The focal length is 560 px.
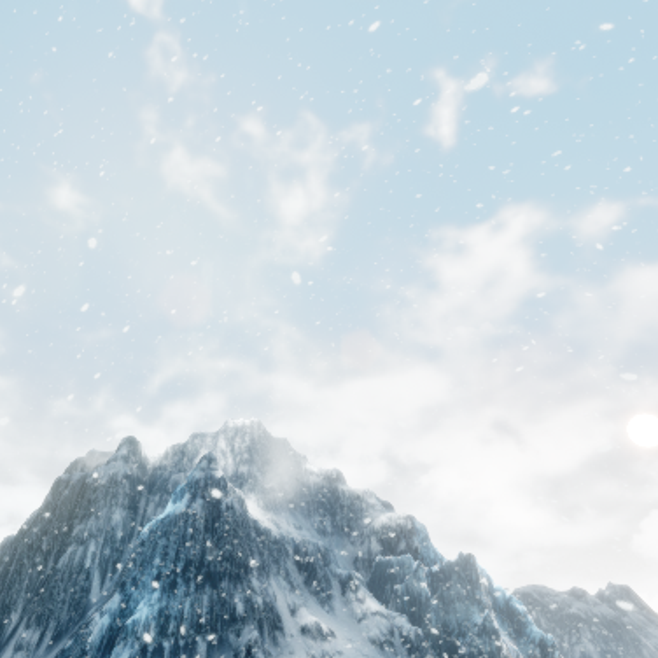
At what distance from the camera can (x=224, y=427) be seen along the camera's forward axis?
169 feet

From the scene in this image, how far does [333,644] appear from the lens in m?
30.4

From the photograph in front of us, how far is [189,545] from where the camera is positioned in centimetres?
3112

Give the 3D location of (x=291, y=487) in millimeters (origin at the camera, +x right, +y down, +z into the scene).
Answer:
(-3521, 14723, 48793)

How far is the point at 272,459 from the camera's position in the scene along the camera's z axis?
164 ft

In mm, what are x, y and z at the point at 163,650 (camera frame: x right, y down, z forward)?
(-8025, 15846, 26023)

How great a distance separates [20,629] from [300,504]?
881 inches

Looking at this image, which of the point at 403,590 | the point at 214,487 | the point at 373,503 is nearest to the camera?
the point at 214,487

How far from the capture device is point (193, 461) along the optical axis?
48.2m

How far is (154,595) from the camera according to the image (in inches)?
1120

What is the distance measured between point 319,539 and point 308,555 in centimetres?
651

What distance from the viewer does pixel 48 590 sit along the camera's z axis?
3490 centimetres

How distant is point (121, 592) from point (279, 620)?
869 cm

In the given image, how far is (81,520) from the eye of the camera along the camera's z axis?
39894 mm

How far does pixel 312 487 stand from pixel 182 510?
18.2 m

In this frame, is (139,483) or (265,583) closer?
(265,583)

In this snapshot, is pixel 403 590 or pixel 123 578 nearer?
pixel 123 578

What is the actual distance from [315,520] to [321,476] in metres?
5.84

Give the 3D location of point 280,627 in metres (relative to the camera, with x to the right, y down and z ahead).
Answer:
(-2.68, 16.34, 29.34)

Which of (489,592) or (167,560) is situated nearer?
(167,560)

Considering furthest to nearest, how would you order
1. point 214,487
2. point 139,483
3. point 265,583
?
point 139,483
point 214,487
point 265,583

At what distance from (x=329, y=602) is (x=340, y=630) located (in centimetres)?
306

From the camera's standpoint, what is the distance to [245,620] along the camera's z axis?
28.2 meters
